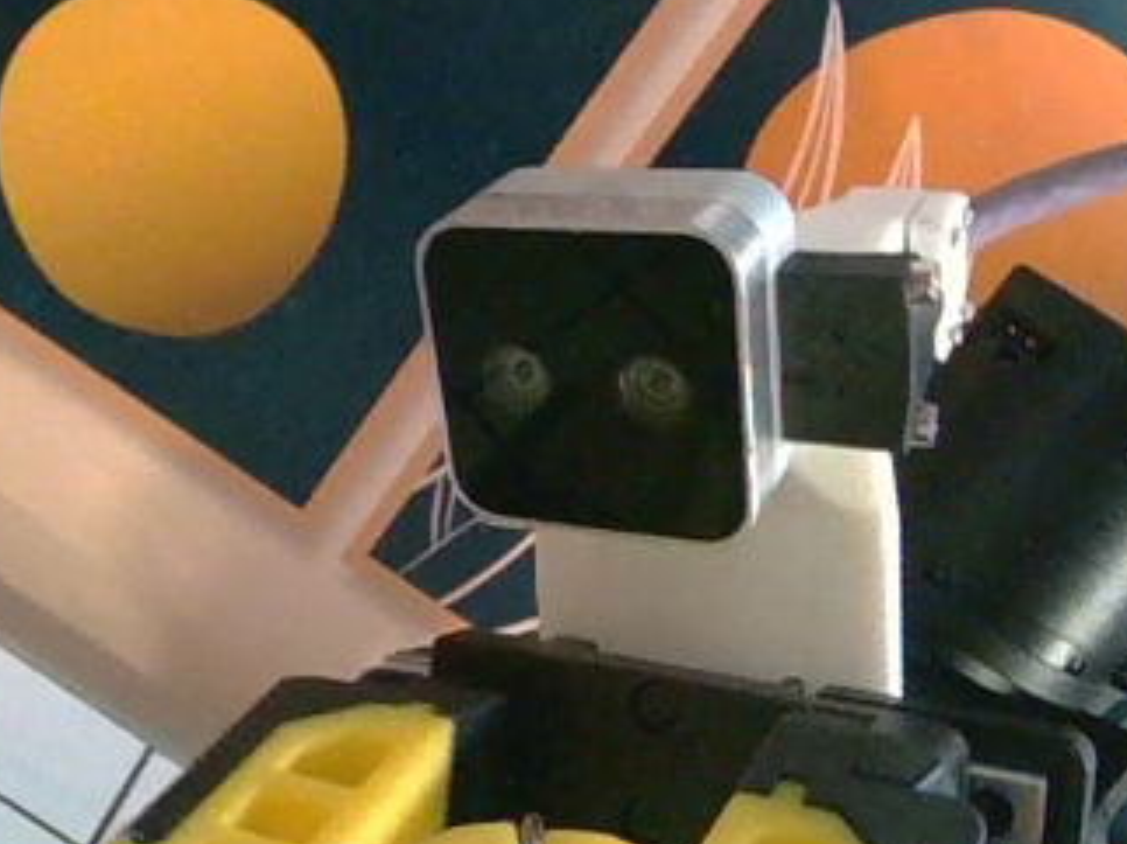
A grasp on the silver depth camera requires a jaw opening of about 1.7 inches.
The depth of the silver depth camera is 6.7 inches.
